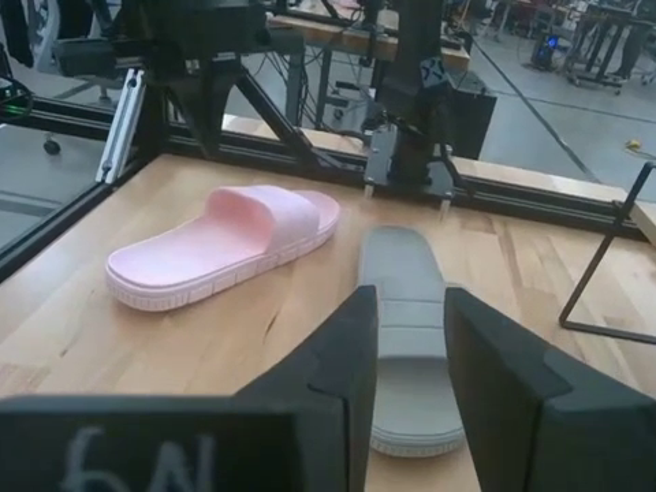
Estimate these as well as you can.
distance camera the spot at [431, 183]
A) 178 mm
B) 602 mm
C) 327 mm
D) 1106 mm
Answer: B
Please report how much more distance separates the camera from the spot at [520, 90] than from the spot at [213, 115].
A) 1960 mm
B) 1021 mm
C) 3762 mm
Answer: C
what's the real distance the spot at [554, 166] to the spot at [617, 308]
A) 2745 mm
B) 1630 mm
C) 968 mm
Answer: A
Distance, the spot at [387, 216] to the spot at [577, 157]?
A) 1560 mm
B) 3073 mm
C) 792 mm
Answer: B
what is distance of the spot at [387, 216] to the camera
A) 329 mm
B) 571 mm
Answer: B
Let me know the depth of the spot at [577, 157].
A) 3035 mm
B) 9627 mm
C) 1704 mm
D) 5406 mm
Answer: A
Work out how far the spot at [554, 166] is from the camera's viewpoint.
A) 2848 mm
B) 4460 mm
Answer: A
